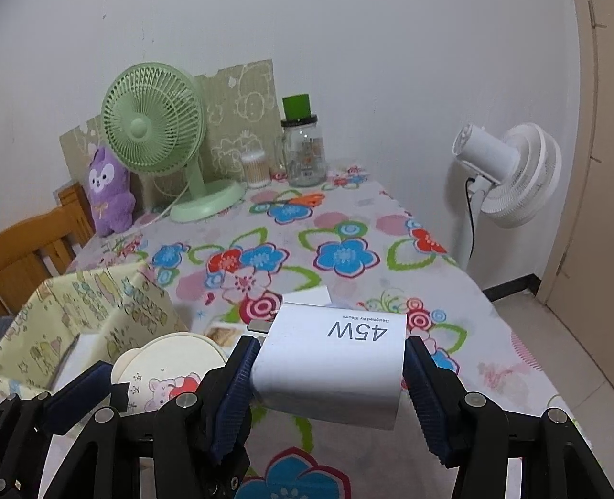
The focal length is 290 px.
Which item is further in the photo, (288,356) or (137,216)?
(137,216)

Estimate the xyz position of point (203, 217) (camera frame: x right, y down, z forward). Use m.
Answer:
(-0.202, -0.064, 0.548)

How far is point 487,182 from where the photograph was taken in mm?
612

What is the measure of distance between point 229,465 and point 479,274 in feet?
3.86

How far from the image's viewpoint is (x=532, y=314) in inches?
39.79

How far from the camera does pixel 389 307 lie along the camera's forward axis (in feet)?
0.92

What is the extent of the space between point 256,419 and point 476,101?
0.87 metres

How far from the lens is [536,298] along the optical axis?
3.495 ft

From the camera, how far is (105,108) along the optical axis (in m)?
0.40

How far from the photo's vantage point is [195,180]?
570mm

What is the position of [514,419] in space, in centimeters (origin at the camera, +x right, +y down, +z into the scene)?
(5.9, 4.9, 5.9)

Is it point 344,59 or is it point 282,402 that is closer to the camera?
point 282,402

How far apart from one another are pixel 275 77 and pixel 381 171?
0.36 metres

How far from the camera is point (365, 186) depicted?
1.796ft

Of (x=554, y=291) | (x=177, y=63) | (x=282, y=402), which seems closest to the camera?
(x=282, y=402)

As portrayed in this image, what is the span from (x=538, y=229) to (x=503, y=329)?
1041 mm

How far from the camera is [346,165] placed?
66.7 cm

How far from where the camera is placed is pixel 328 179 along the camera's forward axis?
0.61 m

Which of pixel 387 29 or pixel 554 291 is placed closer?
pixel 387 29

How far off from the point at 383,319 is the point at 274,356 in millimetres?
45

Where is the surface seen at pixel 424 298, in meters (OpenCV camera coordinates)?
(0.119, 0.050, 0.280)

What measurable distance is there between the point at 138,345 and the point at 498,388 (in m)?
0.29

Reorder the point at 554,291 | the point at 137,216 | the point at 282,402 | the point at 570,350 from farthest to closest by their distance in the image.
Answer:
the point at 554,291 > the point at 570,350 > the point at 137,216 > the point at 282,402
